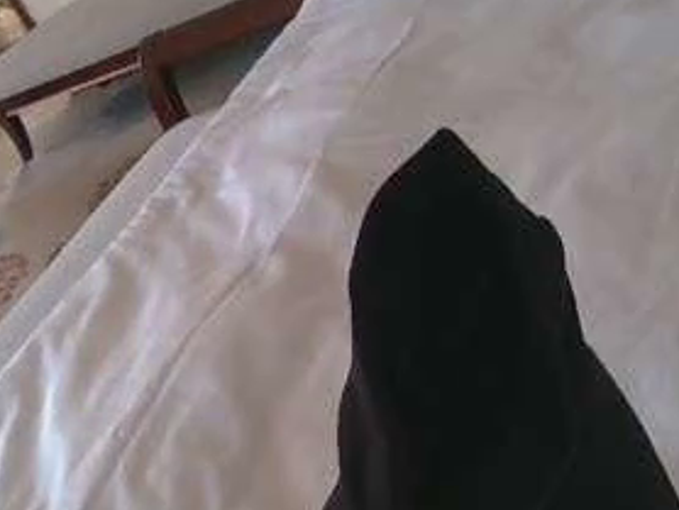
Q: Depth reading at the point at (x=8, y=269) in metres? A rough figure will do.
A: I'd estimate 3.09 meters.
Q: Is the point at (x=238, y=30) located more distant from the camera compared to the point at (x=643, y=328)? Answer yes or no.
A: yes
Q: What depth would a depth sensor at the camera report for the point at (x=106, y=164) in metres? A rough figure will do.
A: Roughly 3.49 meters from the viewpoint.
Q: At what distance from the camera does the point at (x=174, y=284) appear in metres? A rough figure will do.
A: I'd estimate 0.81 meters.
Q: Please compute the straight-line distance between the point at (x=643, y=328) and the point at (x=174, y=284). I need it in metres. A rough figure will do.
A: They're about 0.44 meters apart.
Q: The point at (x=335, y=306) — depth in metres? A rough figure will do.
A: 0.65 meters, roughly.
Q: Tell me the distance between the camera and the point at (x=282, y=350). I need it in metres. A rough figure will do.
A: That's 0.63 meters.
